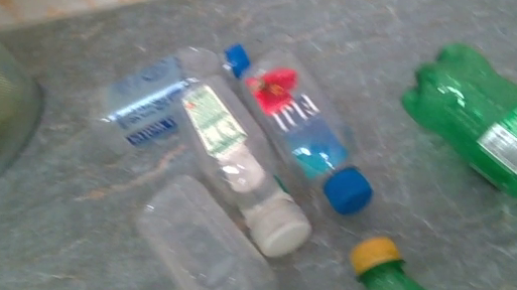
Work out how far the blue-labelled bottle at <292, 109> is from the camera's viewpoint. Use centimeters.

Roughly 30.8 cm

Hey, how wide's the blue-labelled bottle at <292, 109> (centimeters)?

Roughly 5.3 cm

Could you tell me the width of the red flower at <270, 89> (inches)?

Roughly 1.5 in

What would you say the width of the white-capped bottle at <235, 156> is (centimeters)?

Roughly 5.1 cm

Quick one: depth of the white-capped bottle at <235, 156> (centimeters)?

Roughly 29.4 cm

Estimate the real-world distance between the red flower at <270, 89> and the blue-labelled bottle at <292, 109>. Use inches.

Roughly 1.2 in

